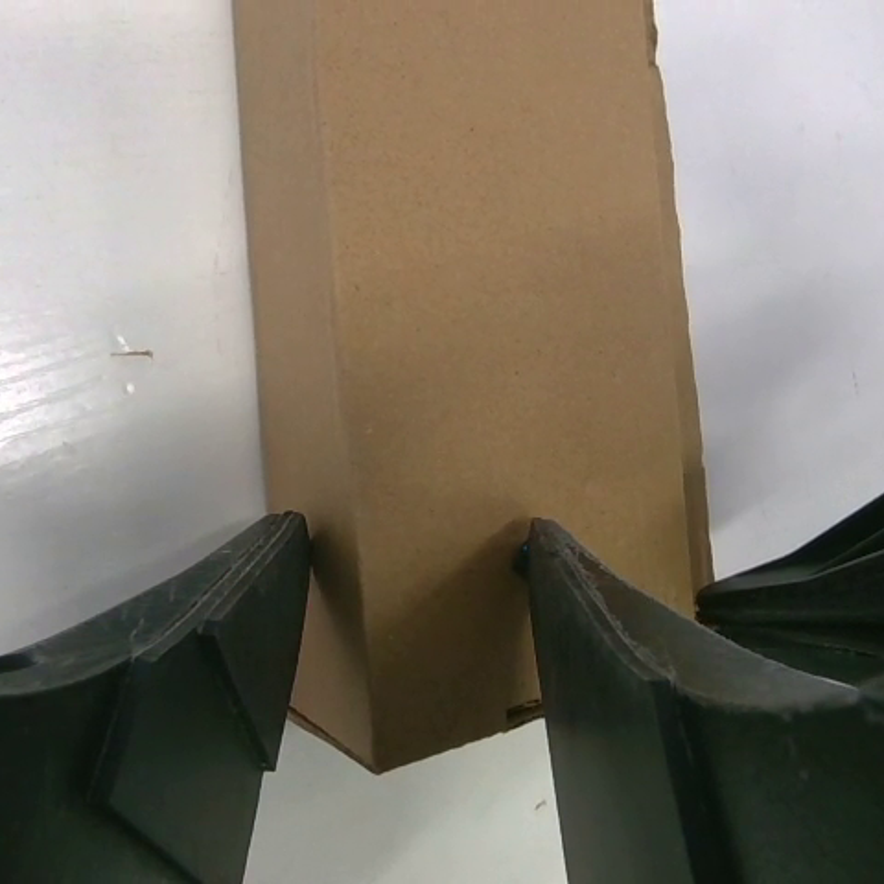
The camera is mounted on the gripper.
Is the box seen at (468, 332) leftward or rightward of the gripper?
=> Right
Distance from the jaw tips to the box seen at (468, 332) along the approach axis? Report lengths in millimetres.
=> About 33 millimetres
